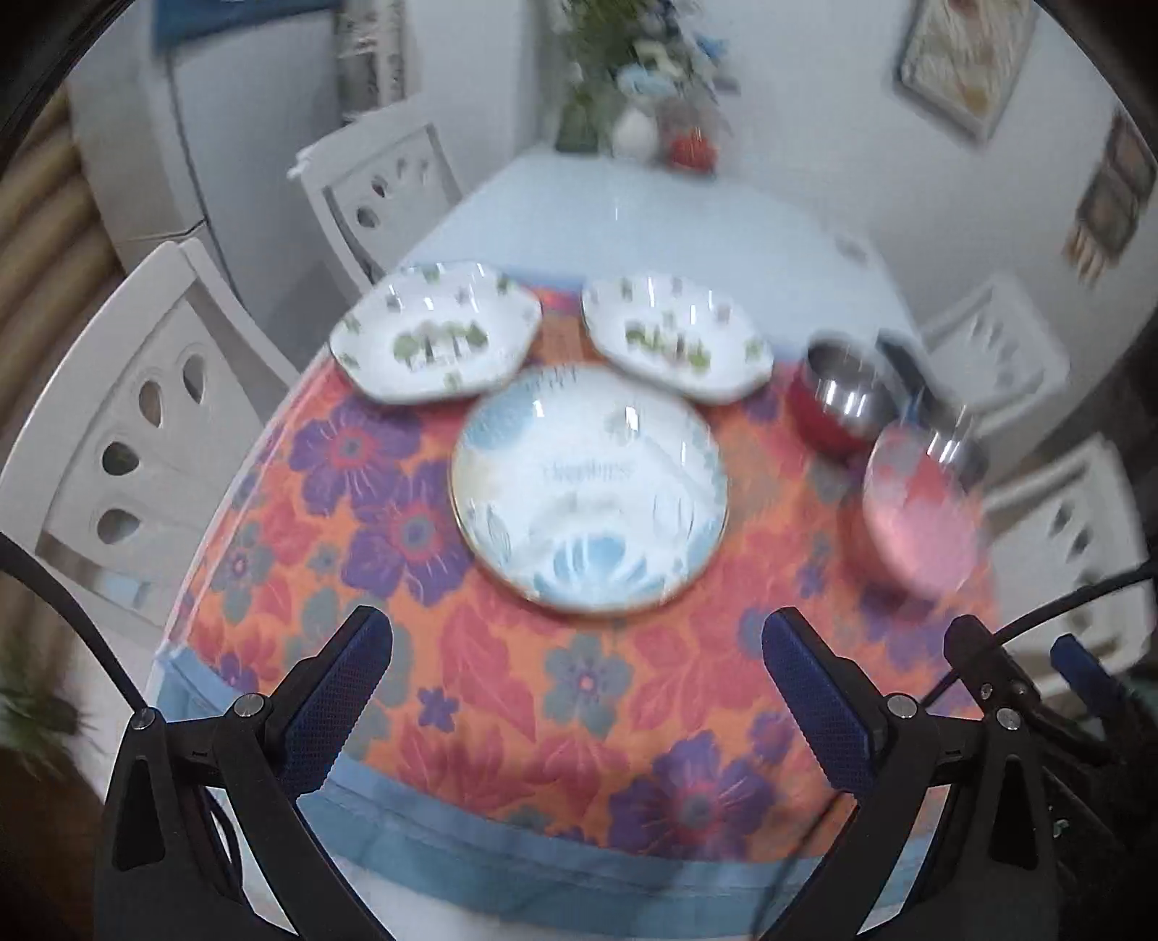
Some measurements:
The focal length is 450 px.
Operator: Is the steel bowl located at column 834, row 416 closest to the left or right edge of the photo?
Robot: Right
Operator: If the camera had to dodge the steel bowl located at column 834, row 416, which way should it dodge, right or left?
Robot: Left
